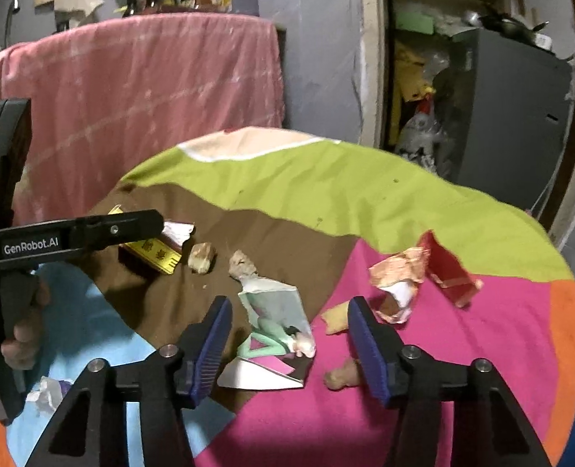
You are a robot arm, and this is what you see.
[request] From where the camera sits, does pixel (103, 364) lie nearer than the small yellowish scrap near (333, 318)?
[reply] Yes
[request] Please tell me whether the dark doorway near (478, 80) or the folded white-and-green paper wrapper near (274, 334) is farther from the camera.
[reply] The dark doorway
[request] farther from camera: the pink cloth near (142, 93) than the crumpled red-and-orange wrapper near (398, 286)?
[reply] Yes
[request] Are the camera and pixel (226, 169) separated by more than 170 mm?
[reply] Yes
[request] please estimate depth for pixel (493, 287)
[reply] 13.3 cm
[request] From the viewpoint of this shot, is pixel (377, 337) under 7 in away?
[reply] Yes
